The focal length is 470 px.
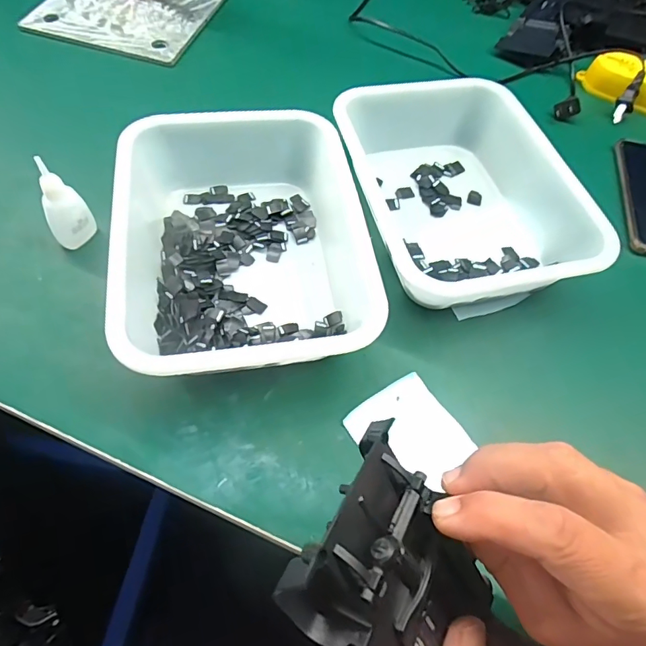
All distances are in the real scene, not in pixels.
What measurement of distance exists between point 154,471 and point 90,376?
3.53 inches

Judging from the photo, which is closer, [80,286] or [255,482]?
[255,482]

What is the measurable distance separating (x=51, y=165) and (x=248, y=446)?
35.6 centimetres

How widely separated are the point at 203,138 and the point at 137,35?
262mm

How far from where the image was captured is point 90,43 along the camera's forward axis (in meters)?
0.556

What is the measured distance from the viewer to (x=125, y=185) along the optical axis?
0.362 meters

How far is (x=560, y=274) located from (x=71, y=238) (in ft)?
1.332

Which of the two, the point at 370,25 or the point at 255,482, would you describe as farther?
the point at 370,25

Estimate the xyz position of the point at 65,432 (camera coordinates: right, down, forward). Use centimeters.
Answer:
(-17.6, 7.5, 32.2)

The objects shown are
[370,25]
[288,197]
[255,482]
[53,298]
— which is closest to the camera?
[255,482]

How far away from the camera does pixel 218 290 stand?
386 mm

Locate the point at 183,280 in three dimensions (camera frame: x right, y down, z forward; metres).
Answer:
(-0.114, -0.035, 0.382)

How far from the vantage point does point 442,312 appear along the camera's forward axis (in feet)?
1.314

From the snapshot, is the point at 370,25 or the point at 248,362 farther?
the point at 370,25

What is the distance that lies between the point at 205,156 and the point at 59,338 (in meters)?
0.206

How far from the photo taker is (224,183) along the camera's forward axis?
45.7 cm

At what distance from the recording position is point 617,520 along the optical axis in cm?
16.8

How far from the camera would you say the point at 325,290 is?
0.398 metres

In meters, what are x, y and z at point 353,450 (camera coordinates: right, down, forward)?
(0.021, 0.089, 0.329)

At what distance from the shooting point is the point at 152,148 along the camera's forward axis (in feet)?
1.331

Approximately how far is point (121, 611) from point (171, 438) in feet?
1.108

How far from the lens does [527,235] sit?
1.465 feet

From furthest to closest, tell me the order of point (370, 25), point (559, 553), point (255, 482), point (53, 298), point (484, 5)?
point (484, 5) → point (370, 25) → point (53, 298) → point (255, 482) → point (559, 553)
